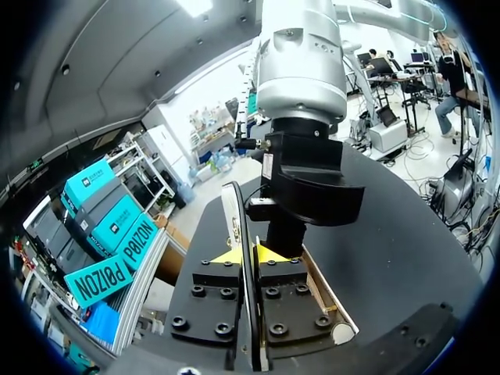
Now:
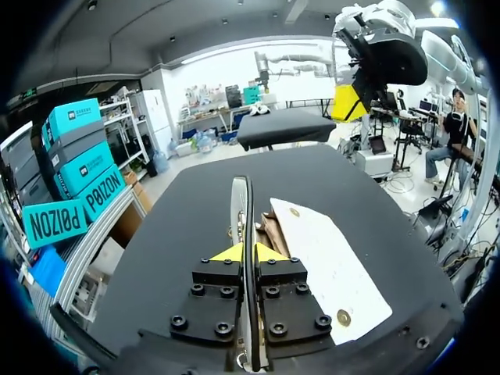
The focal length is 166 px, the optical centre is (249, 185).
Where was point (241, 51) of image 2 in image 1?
[226, 64]
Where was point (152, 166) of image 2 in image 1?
[179, 198]
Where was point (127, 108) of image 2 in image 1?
[138, 151]
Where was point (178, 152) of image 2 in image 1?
[200, 178]
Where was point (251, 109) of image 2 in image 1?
[256, 118]
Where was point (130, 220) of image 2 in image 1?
[171, 259]
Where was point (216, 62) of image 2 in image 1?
[208, 81]
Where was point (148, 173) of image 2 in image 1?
[177, 206]
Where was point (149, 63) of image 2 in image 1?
[144, 103]
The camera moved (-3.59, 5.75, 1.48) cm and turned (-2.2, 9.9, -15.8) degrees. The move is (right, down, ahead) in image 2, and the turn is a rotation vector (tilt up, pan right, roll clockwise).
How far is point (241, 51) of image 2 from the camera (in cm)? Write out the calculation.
Same point in image 1: (226, 64)
Lens distortion: too large to triangulate
Depth ≈ 376.1 cm
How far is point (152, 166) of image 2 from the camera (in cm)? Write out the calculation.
Same point in image 1: (179, 198)
Lens distortion: too large to triangulate
Depth ≈ 326.5 cm
